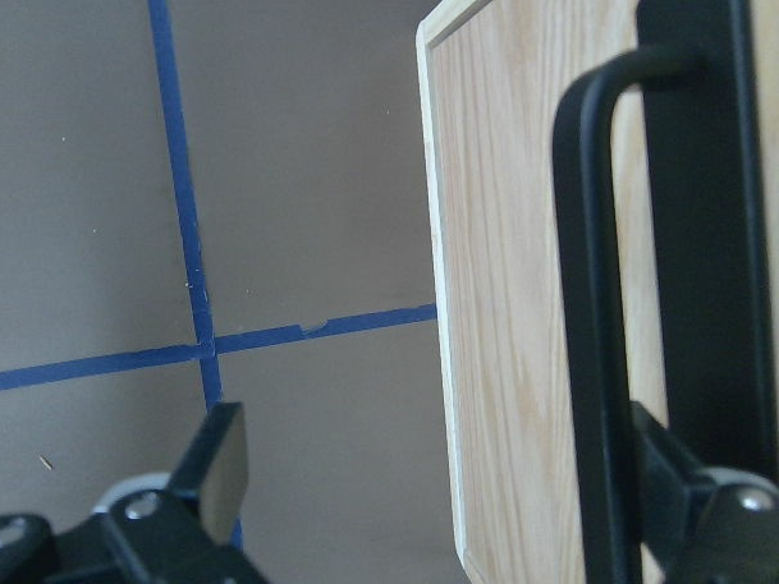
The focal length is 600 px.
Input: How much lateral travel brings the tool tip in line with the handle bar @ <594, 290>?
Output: 3.5 cm right
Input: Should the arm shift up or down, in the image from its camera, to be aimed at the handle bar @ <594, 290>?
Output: up
